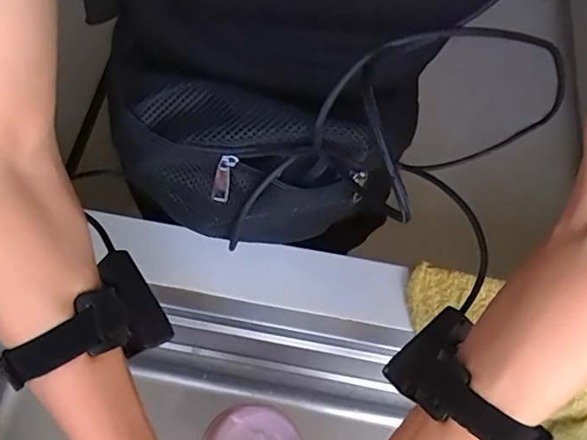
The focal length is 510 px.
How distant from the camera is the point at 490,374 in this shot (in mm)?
290

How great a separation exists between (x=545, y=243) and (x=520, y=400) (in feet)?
0.29

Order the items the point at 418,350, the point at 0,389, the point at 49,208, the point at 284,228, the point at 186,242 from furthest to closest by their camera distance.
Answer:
the point at 0,389 > the point at 186,242 > the point at 284,228 > the point at 418,350 > the point at 49,208

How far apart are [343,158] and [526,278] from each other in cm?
14.0

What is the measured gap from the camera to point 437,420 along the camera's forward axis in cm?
30.5

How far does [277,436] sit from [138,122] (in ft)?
0.86

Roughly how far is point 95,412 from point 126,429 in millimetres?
20

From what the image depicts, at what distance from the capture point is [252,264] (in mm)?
506

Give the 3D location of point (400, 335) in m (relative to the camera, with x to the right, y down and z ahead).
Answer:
(0.095, 0.103, 0.461)

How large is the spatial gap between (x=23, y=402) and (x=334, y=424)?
1.285 ft

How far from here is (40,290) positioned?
272mm

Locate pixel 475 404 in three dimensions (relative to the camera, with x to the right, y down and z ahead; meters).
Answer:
(0.103, 0.104, 0.294)

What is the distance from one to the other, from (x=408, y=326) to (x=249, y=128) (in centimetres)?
23.9

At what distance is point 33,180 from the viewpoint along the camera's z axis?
27.9 centimetres

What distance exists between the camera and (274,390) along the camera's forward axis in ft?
2.04

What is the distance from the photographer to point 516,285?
301 mm

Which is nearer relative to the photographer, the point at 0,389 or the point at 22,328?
the point at 22,328

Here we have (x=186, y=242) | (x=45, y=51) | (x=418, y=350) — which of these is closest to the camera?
(x=45, y=51)

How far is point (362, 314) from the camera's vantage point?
0.50m

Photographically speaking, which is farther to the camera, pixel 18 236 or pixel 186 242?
pixel 186 242

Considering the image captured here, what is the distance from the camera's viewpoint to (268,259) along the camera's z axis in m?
0.51

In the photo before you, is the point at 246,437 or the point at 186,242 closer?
the point at 246,437

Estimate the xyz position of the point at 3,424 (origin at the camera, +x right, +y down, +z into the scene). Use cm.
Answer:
(-33.6, 23.8, 58.6)
